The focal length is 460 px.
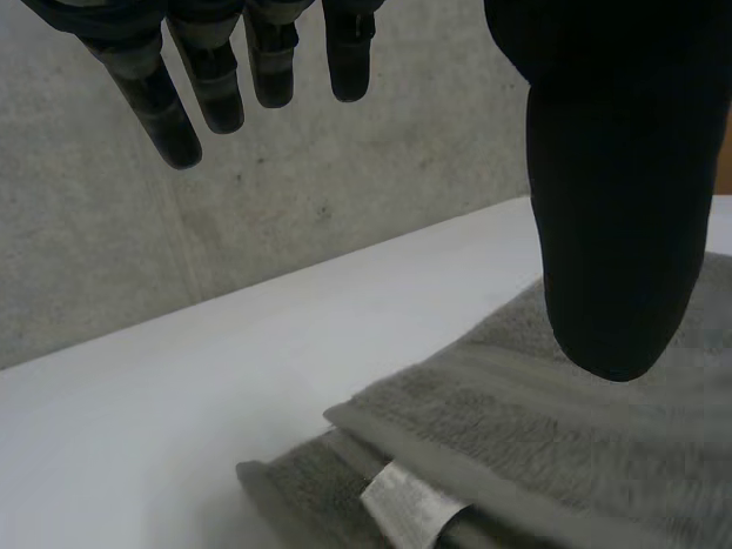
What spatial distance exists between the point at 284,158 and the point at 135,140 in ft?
0.633

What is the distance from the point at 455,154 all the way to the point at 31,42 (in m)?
0.611

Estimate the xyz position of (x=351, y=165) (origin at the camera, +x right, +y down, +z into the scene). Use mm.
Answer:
(-22, -170, 717)

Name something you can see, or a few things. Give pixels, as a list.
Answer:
- towel [600, 450]

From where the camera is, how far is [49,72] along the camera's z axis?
511 millimetres

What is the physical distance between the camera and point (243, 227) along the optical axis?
2.119ft

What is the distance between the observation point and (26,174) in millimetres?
514

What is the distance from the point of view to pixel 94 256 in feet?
1.835

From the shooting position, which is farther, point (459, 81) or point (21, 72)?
point (459, 81)

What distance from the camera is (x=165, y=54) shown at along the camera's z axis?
1.843 ft

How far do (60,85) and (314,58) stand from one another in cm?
32.1

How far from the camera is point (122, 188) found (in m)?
0.564

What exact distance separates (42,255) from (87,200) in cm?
8.1

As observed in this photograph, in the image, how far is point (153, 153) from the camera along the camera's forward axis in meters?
0.576

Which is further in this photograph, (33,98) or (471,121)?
(471,121)

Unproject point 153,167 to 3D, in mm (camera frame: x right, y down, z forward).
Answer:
(-268, -135, 578)

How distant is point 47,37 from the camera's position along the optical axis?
50.5cm

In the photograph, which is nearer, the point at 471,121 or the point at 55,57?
the point at 55,57
